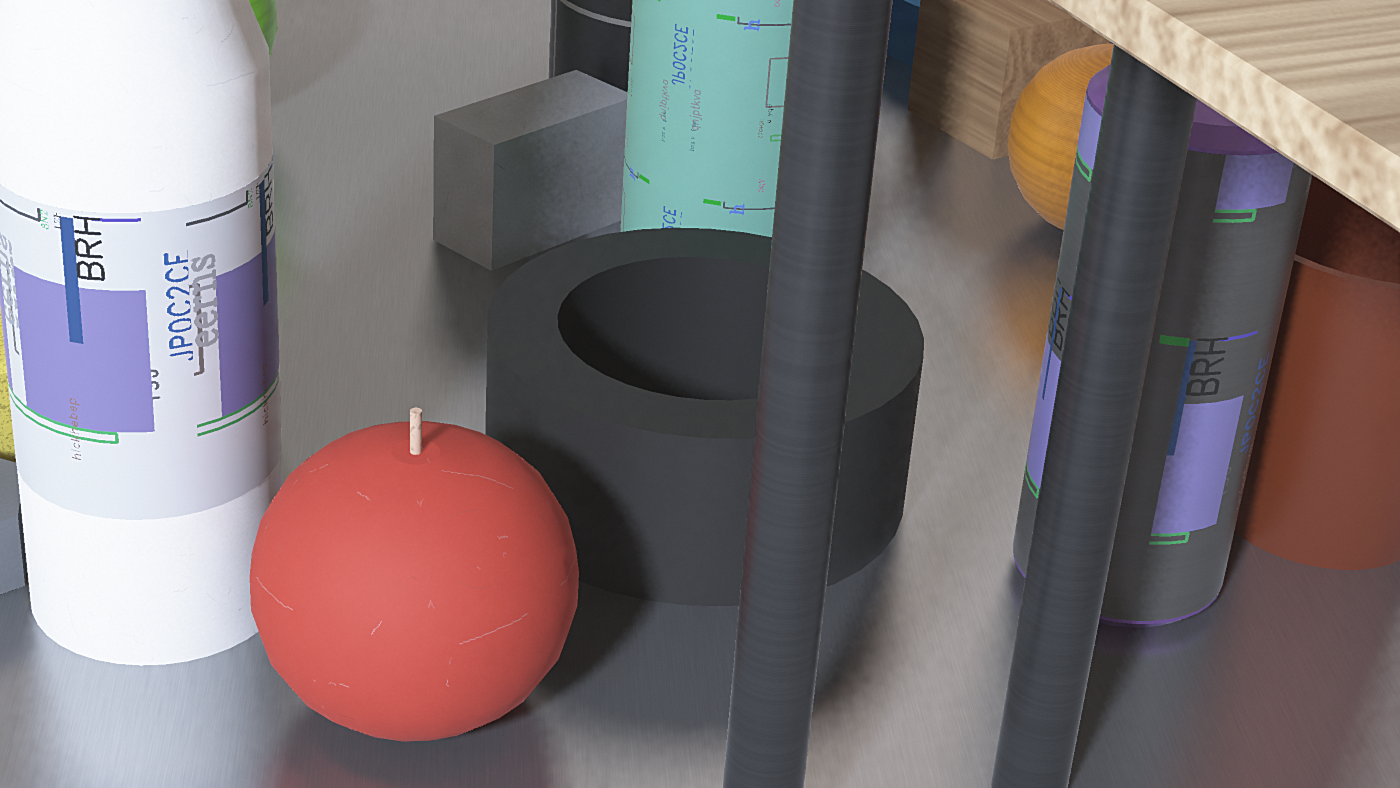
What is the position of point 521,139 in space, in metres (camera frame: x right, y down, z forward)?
(-0.054, -0.077, 0.689)

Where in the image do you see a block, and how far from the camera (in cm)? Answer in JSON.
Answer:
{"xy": [985, 63], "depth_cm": 79.1}

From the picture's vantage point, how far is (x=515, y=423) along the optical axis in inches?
22.01

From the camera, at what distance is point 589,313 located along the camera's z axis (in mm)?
604

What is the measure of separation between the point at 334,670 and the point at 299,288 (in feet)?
0.767

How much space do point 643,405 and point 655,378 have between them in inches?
3.42

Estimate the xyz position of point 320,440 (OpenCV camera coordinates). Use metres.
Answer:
(-0.102, 0.012, 0.611)

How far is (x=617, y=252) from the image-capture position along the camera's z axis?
61.2 cm

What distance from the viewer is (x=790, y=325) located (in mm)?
406

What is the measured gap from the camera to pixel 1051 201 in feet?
2.387

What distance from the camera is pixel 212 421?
1.632 ft

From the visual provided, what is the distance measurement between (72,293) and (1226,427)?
261mm

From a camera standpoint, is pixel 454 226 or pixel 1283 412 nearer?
pixel 1283 412

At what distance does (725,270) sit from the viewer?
2.016 ft

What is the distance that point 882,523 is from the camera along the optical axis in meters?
0.575

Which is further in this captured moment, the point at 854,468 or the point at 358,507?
the point at 854,468

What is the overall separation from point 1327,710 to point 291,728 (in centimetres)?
24.1

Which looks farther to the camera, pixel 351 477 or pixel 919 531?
pixel 919 531
